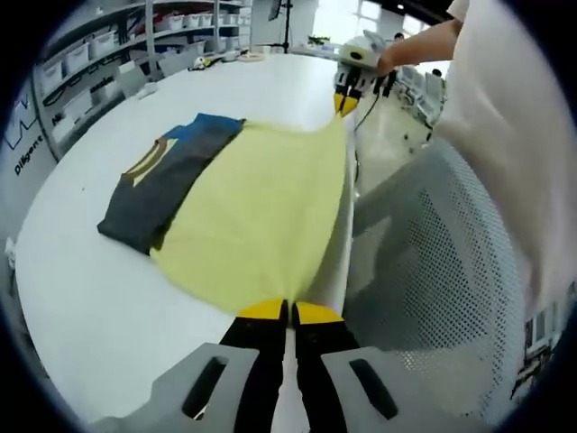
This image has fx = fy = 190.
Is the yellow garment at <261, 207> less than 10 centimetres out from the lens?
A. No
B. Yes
A. No
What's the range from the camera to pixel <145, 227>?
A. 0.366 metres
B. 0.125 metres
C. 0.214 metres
C. 0.214 metres
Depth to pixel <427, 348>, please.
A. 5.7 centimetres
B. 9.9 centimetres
B. 9.9 centimetres
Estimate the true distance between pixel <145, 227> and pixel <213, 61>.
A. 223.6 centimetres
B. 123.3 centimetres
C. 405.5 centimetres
B. 123.3 centimetres
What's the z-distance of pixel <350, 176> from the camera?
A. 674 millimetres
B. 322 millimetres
B. 322 millimetres
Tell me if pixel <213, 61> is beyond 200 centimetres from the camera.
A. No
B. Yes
A. No
